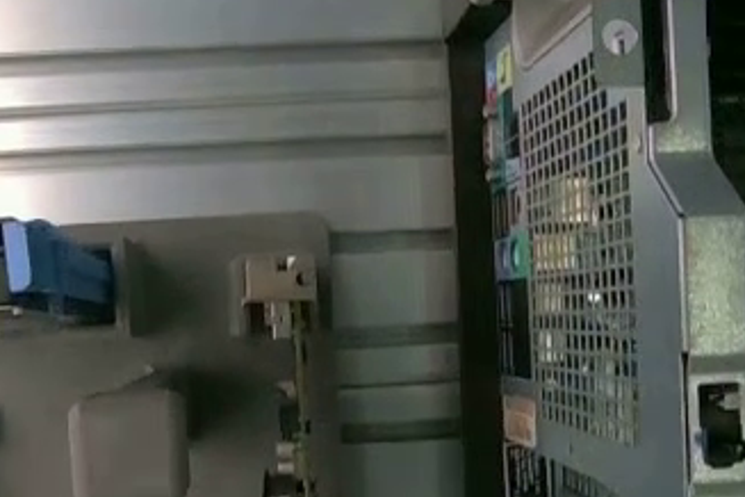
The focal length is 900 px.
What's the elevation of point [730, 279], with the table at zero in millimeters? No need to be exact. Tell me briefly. It's 169 millimeters up.
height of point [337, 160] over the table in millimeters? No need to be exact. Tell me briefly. It's 0 millimeters up.
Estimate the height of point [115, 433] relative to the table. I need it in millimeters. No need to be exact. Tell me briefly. It's 146 millimeters up.
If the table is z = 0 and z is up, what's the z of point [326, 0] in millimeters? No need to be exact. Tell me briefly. It's 0 millimeters up.
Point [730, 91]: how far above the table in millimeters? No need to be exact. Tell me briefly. It's 21 millimeters up.
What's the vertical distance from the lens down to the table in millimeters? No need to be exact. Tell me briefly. It's 375 millimeters up.
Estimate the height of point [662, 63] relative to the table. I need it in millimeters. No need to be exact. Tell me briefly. It's 151 millimeters up.
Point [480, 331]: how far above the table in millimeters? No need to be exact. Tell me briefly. Its height is 17 millimeters.
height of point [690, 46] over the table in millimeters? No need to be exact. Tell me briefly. Its height is 155 millimeters.
